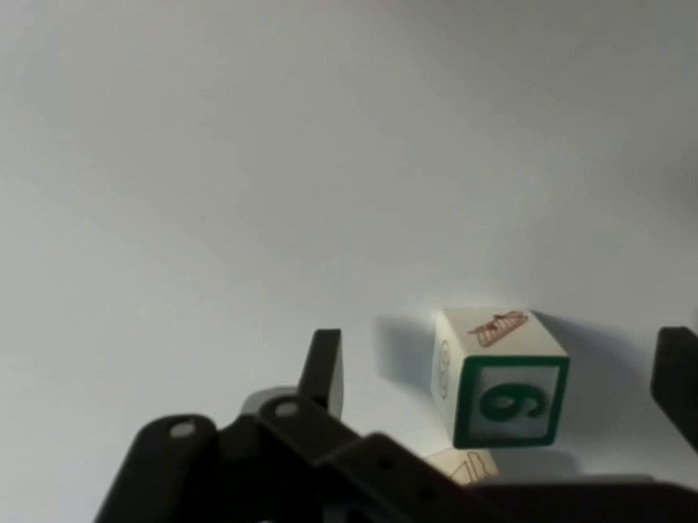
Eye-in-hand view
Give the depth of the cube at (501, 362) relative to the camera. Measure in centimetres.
16.3 centimetres
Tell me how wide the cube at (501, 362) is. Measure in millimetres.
40 millimetres
